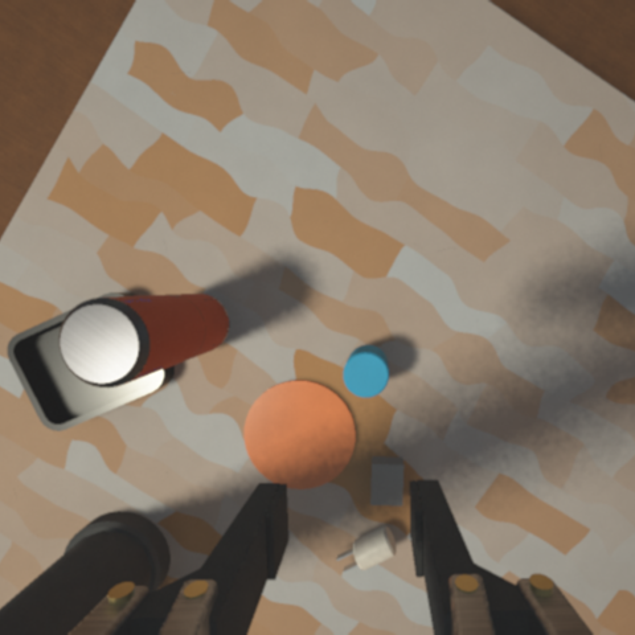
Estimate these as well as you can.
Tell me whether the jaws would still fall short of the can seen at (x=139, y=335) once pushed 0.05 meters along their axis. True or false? true
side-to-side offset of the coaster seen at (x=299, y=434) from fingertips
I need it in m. The arm's lateral step to align the jaws with the coaster is 0.060 meters to the left.
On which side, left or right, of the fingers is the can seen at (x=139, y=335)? The side of the gripper that the can seen at (x=139, y=335) is on is the left.
